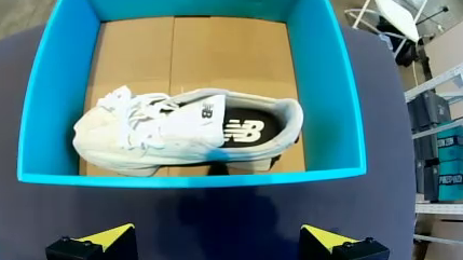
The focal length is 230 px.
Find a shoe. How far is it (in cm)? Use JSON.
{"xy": [133, 135], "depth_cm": 23.5}
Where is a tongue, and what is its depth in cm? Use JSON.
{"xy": [195, 121], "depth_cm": 21.7}
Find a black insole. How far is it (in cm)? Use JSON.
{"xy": [248, 128], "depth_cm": 28.8}
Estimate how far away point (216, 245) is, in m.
0.313
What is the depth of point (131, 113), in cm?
24.1
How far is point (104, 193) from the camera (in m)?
0.307
